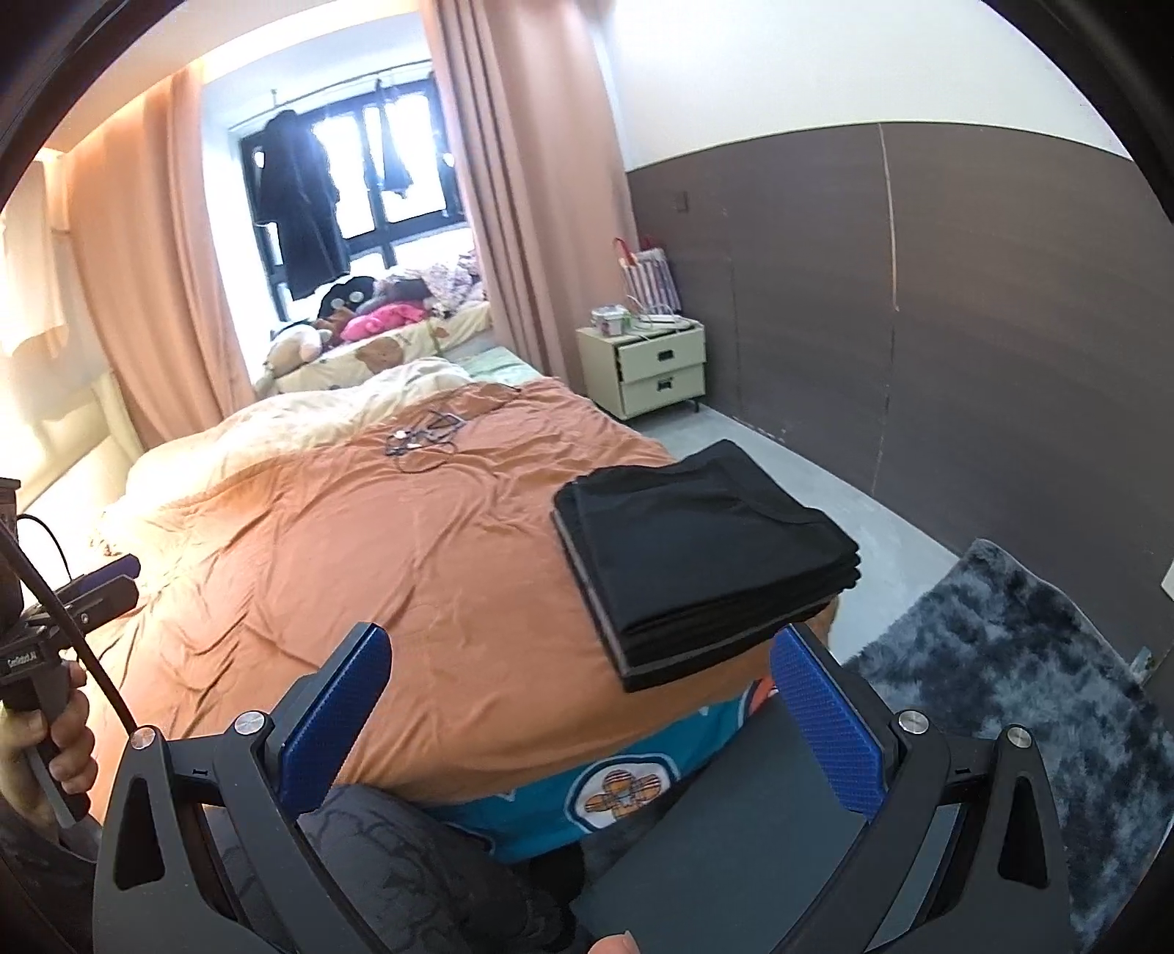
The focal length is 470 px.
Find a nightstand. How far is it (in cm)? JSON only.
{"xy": [613, 362], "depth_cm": 192.0}
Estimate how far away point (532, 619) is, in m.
0.547
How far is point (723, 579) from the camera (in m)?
0.449
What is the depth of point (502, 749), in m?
0.432
